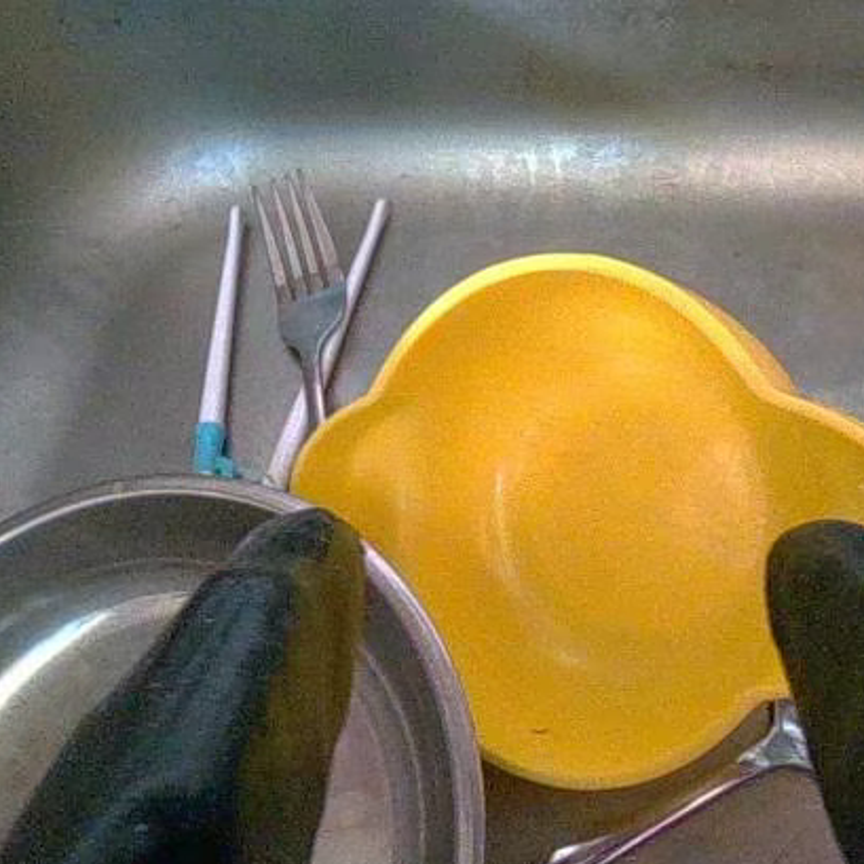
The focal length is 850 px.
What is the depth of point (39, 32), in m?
0.235
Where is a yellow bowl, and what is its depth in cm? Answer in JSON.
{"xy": [603, 520], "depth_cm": 19.3}
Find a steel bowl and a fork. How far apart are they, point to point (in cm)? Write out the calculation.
Steel bowl: at (17, 729), depth ≈ 20.2 cm
Fork: at (298, 275), depth ≈ 26.0 cm
Offset in the image plane ≈ 13.5 cm
Depth offset = 26.0 - 20.2 = 5.8 cm
Straight-line distance = √(offset in the image plane² + depth offset²) = √(13.5² + 5.8²) = 14.7 cm
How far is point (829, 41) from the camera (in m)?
0.223
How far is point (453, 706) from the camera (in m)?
0.167
